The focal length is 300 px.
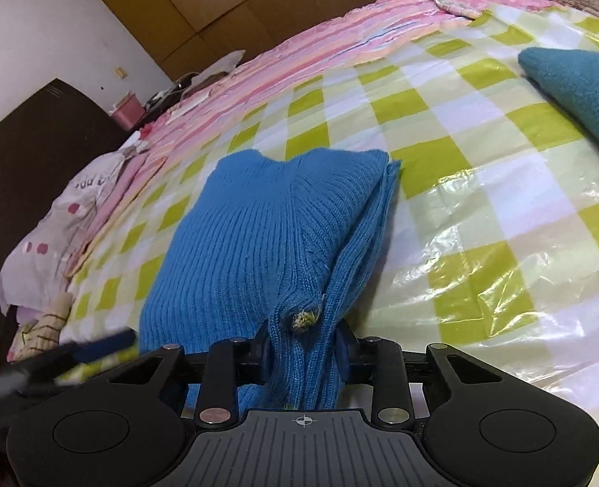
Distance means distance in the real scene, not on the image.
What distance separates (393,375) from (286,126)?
363 mm

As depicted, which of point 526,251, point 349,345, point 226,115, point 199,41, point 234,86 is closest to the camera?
point 349,345

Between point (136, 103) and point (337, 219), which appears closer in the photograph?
point (337, 219)

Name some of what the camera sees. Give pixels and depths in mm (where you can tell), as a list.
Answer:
- pink bin (127, 114): 1360 mm
- green-and-white checked plastic sheet (489, 199): 171 mm
- blue ribbed knit sweater (264, 232)
- small yellow-green tuft (305, 319): 114 mm

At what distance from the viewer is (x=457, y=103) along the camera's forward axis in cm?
24.1

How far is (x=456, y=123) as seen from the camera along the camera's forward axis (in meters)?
0.226

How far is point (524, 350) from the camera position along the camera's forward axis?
114 mm

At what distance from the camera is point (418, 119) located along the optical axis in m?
0.256

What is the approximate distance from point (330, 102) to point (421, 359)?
1.164ft

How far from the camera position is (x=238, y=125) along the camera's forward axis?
1.676ft

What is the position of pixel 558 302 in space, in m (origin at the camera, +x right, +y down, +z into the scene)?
(0.135, 0.030, 0.114)

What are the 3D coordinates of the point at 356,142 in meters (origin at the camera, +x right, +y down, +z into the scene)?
(0.055, -0.098, 0.283)

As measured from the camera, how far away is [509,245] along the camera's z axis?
5.87 inches

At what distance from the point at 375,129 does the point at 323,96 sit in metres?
0.147

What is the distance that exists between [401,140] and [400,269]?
13.1 centimetres

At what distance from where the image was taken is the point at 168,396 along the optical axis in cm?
6.3

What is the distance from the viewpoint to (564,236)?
12.8cm
